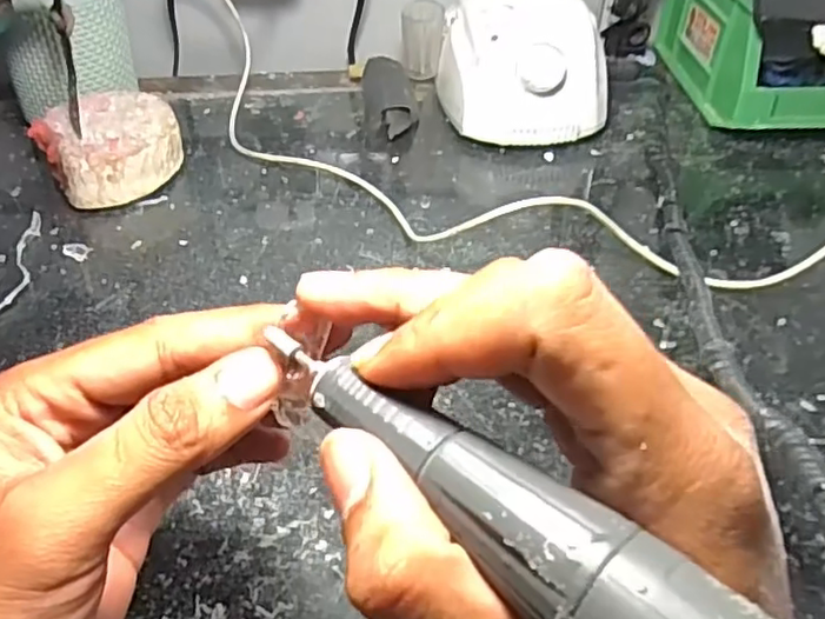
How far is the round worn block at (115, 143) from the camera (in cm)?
49.7
